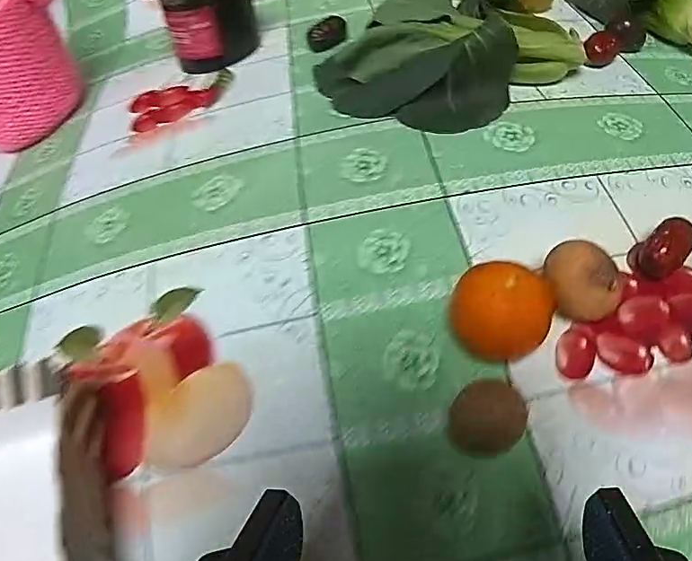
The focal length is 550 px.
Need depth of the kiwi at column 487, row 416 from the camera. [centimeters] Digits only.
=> 14.7
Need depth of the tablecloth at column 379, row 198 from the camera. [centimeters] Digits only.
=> 22.9
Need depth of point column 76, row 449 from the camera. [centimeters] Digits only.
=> 15.4
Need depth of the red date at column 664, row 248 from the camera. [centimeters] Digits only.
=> 17.3
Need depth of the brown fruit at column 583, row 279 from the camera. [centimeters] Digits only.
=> 16.2
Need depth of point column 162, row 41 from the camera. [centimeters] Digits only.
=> 38.0
